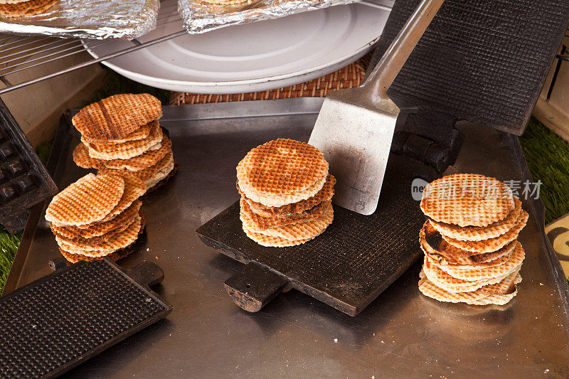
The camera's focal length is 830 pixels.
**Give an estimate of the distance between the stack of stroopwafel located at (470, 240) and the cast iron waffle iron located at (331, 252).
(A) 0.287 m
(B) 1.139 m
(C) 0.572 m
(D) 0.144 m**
(D) 0.144 m

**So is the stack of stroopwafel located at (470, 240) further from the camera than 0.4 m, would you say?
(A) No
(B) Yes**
(B) Yes

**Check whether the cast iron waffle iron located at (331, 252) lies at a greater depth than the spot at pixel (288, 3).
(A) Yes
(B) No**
(B) No

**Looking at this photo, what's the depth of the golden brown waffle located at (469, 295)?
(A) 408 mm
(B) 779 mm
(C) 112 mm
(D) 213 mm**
(B) 779 mm

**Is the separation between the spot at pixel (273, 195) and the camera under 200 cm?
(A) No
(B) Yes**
(B) Yes

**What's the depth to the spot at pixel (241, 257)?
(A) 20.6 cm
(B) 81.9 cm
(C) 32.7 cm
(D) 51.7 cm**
(B) 81.9 cm

